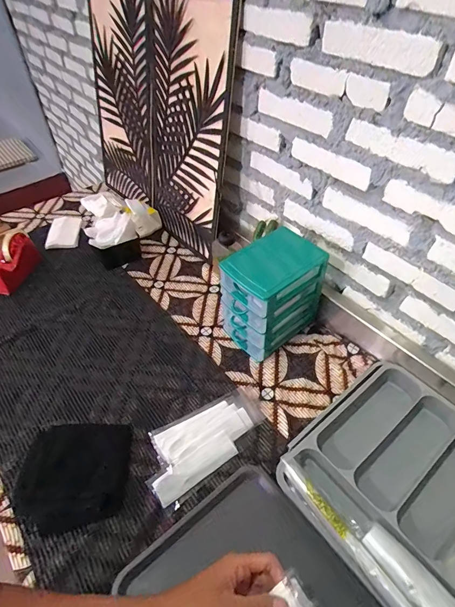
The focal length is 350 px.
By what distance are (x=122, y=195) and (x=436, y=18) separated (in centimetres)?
110.5

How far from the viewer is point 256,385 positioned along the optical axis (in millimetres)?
752

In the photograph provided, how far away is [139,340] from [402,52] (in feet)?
2.371

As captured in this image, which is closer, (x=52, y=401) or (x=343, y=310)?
(x=52, y=401)

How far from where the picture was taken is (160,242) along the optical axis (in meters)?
1.092

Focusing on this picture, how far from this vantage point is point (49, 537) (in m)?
0.554

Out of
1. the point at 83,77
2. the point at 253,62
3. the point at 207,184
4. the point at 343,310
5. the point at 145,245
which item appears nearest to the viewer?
the point at 253,62

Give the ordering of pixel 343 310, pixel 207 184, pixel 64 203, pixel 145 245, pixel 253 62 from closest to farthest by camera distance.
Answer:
pixel 253 62
pixel 343 310
pixel 207 184
pixel 145 245
pixel 64 203

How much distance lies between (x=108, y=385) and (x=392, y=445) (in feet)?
1.902

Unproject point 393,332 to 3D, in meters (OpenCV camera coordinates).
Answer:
(0.348, 0.060, 0.739)

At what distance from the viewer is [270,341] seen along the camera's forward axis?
2.508ft

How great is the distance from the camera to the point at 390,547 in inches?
18.93

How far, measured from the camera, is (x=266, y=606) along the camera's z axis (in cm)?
33.8

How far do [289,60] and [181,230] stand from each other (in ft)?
1.868

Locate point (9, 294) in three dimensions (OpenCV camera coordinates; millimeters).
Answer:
(-587, -24, 954)

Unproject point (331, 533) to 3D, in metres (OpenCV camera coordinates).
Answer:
(0.146, 0.323, 0.496)

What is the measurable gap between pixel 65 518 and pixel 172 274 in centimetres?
63.9

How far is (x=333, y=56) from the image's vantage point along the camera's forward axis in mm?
572

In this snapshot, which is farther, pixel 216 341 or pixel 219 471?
pixel 216 341

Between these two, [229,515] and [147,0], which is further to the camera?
[147,0]

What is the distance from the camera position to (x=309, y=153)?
2.313 ft

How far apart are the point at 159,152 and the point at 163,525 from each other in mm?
936

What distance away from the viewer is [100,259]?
1.000m
